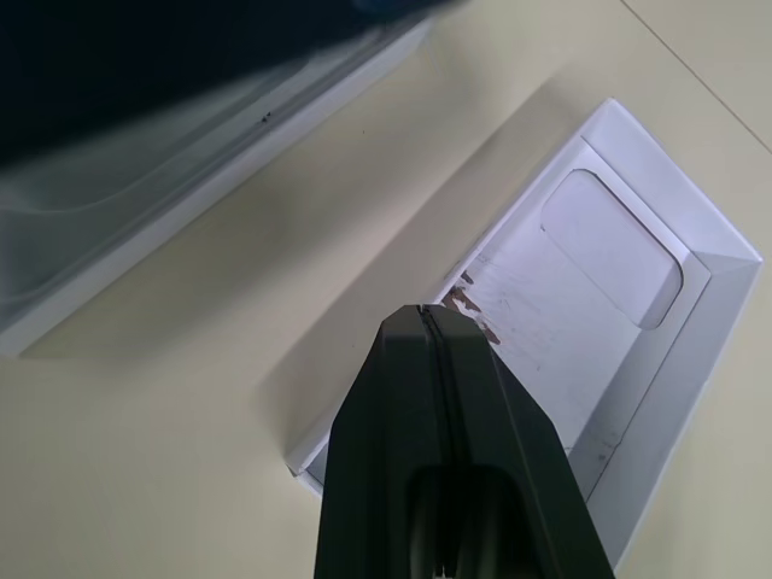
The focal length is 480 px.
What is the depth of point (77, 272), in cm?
13.3
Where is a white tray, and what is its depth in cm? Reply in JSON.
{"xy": [607, 288], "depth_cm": 19.0}
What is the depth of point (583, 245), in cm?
19.1
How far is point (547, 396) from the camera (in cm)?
17.1
